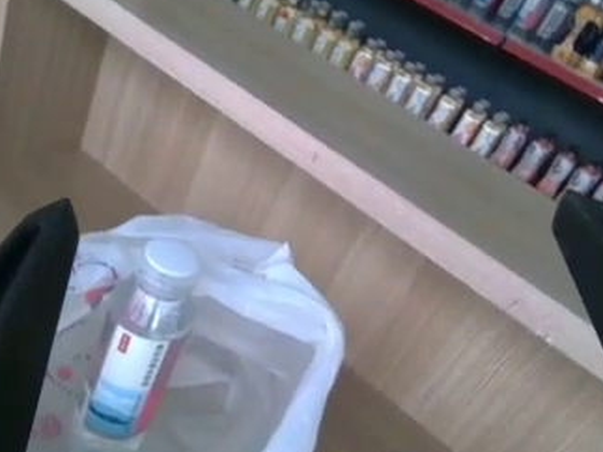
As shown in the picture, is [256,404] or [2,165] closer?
[256,404]

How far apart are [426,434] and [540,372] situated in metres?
0.13

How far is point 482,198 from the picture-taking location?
0.44 meters

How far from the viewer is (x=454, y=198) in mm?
420

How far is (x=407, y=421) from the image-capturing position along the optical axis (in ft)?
1.94

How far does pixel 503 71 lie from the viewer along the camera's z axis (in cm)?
183.8

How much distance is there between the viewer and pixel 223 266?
0.41m

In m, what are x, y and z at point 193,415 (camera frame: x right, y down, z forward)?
(-0.089, 0.154, 0.483)

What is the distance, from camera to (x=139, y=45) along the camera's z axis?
474 millimetres

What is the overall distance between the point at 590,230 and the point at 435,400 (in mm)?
497

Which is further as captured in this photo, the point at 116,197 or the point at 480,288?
the point at 116,197

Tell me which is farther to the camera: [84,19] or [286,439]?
[84,19]

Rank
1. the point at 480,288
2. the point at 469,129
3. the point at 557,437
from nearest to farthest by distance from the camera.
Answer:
the point at 480,288 < the point at 557,437 < the point at 469,129

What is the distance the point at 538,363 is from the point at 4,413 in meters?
0.50

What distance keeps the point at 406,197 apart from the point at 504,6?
5.177 feet

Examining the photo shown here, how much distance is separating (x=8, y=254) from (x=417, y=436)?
1.793 feet

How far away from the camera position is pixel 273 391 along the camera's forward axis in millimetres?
460

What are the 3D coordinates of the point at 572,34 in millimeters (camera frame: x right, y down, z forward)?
(707, -503, 1665)

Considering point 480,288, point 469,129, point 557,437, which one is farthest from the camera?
point 469,129

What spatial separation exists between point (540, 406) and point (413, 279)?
15.0 cm

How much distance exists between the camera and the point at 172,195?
684 mm

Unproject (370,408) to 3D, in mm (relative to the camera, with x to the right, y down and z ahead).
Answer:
(64, 176, 586)

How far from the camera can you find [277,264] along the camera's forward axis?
421mm
